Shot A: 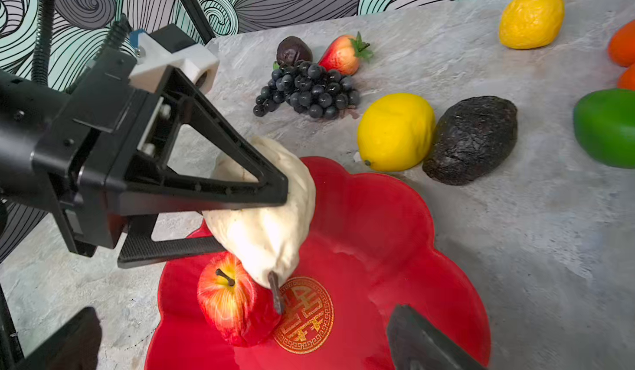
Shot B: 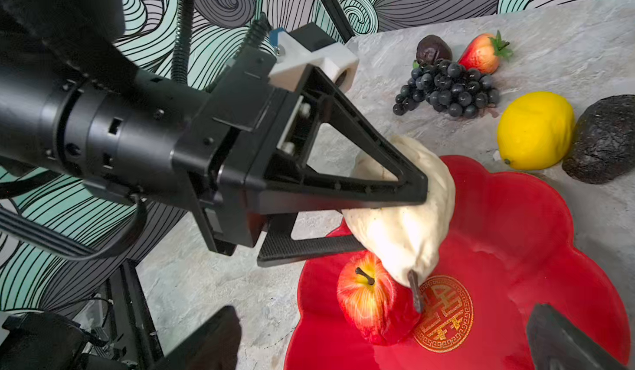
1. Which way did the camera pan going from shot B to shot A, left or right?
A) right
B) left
A)
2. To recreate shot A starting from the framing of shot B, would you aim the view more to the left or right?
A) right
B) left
A)
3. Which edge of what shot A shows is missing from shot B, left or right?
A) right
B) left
A)
